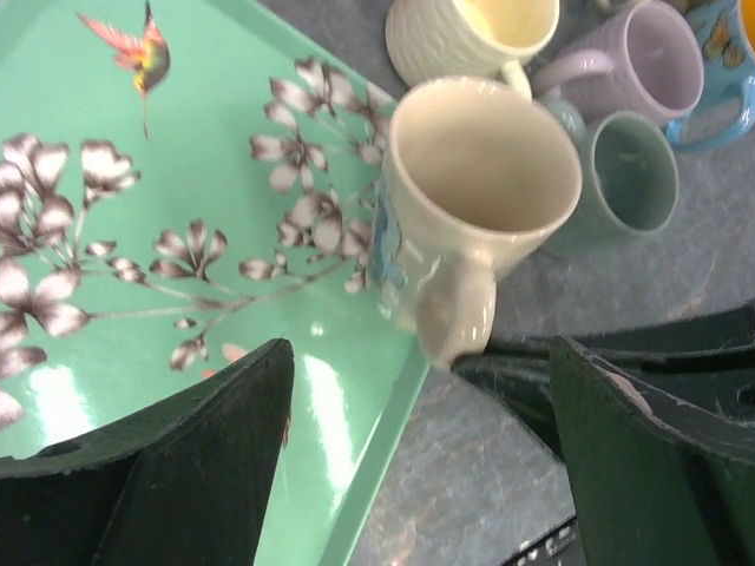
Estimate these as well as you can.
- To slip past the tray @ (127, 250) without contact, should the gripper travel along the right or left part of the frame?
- Right.
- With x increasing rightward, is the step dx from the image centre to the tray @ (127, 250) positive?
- No.
